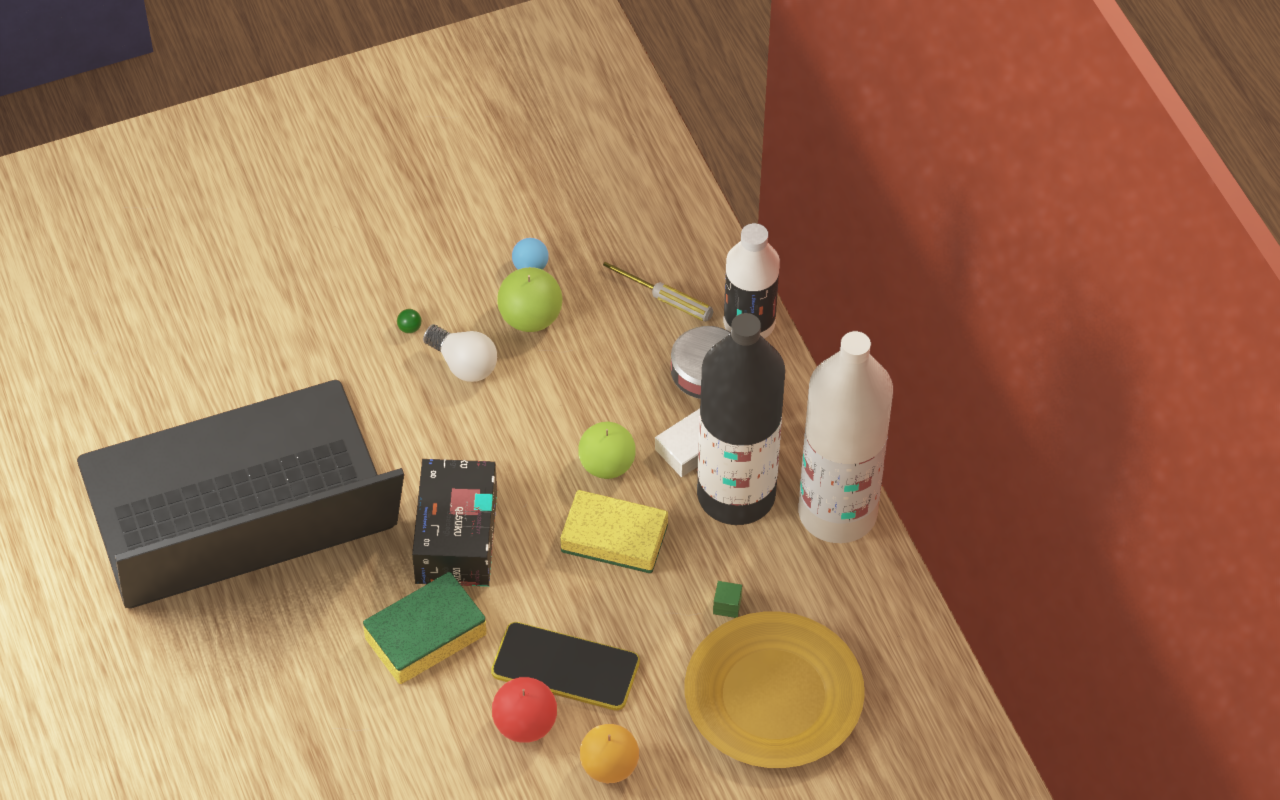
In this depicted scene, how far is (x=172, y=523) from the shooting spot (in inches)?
132.34

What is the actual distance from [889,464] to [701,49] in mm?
982

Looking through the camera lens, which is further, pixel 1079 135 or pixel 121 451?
pixel 121 451

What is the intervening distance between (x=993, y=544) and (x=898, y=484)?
0.322m

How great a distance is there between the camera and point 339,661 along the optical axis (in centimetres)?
327.5

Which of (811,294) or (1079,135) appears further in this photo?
(811,294)

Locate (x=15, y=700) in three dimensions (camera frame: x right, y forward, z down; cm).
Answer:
(-66.2, 324.5, 31.9)

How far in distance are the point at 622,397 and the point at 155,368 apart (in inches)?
21.08

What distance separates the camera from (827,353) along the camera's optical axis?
4.292m

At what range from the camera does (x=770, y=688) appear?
10.678 feet

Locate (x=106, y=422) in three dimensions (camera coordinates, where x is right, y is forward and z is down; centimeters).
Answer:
(-60.2, 345.4, 2.5)

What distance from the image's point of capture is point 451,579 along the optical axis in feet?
10.811

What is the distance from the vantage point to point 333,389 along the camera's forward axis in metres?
3.468

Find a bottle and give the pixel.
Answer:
(752, 279)

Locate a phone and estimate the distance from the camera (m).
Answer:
[567, 665], 3.265 m

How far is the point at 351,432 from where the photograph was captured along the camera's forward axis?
135.17 inches

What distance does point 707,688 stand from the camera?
324.7 cm
